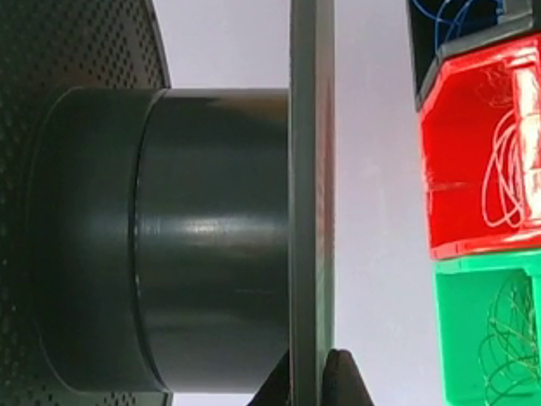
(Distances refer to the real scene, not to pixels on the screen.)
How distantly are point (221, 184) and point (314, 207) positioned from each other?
0.06m

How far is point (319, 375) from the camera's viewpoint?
10.2cm

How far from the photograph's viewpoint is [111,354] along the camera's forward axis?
157mm

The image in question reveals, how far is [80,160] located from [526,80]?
12.02 inches

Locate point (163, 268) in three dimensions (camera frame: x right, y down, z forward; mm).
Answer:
(-23, 14, 151)

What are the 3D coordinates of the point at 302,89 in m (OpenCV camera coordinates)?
(0.005, -0.015, 0.093)

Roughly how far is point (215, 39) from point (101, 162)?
515 millimetres

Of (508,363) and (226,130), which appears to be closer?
(226,130)

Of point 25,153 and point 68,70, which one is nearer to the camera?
point 25,153

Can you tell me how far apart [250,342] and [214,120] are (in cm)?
5.2

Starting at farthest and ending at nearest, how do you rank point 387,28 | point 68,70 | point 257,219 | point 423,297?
point 423,297
point 387,28
point 68,70
point 257,219

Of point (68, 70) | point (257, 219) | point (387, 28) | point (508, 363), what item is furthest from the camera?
point (387, 28)

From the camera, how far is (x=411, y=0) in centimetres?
55.9

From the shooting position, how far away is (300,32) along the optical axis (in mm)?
95

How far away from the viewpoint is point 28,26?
0.15 metres

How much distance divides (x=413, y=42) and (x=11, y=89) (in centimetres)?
45.8

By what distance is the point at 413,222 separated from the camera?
26.47 inches

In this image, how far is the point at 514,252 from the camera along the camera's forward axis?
1.271 feet

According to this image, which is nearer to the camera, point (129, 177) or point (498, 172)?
point (129, 177)

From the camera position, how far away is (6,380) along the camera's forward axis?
0.14 metres

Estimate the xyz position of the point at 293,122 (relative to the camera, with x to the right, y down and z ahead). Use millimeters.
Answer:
(3, -11, 93)

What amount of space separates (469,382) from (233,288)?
0.42 metres

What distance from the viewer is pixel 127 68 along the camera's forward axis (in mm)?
208
